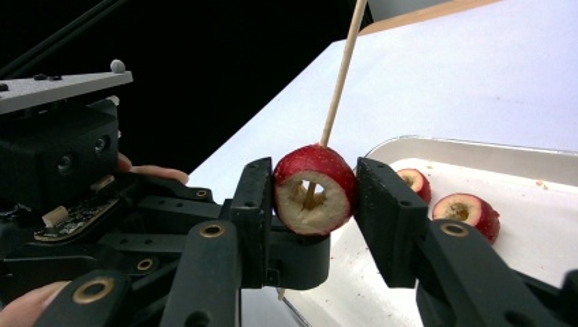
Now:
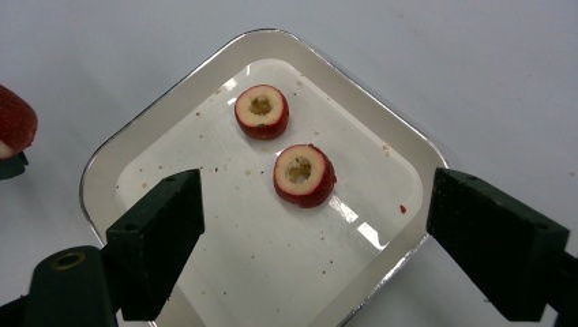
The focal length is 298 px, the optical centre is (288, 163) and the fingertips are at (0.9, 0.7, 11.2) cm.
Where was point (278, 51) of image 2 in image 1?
[403, 152]
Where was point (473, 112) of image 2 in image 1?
out of view
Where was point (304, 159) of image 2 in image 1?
[458, 205]
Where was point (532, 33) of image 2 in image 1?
out of view
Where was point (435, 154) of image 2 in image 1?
out of view
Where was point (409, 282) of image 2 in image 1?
out of view
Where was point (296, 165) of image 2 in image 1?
[453, 213]
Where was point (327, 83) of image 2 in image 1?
[455, 156]
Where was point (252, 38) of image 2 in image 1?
[381, 150]
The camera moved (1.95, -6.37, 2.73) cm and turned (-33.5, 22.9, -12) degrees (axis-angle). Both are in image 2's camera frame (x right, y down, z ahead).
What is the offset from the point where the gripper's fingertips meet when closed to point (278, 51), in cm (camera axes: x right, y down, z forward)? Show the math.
In image 1: (403, 152)
Lens distortion: small
With the camera's turn undone = (403, 152) rotated by (33.5, -22.9, 12) degrees = (306, -25)
Parallax in y = -25 - 51 = -76 px
Pixels from centre = -25 - 163 = -188 px
Depth = (focal length * move down - pixels from centre * move ahead) / parallax = (298 * (-6.37) - (-188) * 2.73) / (-76) = (-1898.26 - (-513.24)) / (-76) = -1385.02 / (-76) = 18.2 cm
Right of the camera = (x - centre x) * depth / focal length = (278 - 288) * 18.2 / 298 = -0.6 cm
Down from the camera = (y - centre y) * depth / focal length = (51 - 163) * 18.2 / 298 = -6.8 cm
From the fingertips = (right, down, depth) - fingertips = (-0.6, -6.8, 18.2) - (0.9, 0.7, 11.2) = (-1.5, -7.5, 7.0) cm
Is that point where the fingertips would close? no
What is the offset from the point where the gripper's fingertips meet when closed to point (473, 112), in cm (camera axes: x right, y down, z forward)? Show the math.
In image 1: out of view, so can't triangulate
Estimated depth ≈ 16.2 cm
Right of the camera = (x - centre x) * depth / focal length = (473 - 288) * 16.2 / 298 = 10.1 cm
Down from the camera = (y - centre y) * depth / focal length = (112 - 163) * 16.2 / 298 = -2.8 cm
From the fingertips = (right, down, depth) - fingertips = (10.1, -2.8, 16.2) - (0.9, 0.7, 11.2) = (9.2, -3.5, 5.0) cm
Is that point where the fingertips would close? no
